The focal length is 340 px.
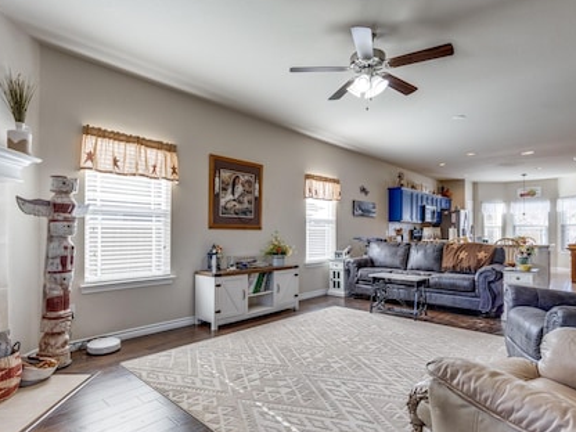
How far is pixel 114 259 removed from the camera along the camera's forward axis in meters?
3.52

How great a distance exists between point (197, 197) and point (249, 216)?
2.98ft

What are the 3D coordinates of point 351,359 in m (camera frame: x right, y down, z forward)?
(0.57, 1.30, 3.08)

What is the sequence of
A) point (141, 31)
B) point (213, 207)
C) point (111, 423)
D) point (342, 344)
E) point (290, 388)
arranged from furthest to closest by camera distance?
point (213, 207) → point (342, 344) → point (141, 31) → point (290, 388) → point (111, 423)

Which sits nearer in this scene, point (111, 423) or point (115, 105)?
point (111, 423)

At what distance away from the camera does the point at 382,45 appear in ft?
10.3

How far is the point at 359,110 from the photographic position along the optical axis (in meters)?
4.80

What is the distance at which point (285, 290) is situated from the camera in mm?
4911

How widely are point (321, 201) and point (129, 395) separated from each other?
4647 millimetres

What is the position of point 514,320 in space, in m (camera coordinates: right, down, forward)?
(1.78, 0.83, 2.72)

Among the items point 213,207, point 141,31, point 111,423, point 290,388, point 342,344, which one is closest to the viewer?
point 111,423

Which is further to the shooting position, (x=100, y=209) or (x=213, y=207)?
(x=213, y=207)

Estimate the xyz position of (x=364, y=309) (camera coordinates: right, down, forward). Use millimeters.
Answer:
(1139, 1402, 5098)

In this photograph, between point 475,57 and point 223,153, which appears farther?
point 223,153

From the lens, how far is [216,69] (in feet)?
11.9

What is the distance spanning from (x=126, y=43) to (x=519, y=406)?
12.1 feet

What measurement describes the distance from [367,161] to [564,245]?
706 centimetres

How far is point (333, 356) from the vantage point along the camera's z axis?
3.14m

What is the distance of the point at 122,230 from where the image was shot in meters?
3.60

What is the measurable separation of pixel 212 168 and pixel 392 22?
2.60 metres

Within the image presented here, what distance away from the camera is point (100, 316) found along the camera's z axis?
3.36m

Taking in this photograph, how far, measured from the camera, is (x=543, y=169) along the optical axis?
893 cm

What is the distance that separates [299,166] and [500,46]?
128 inches
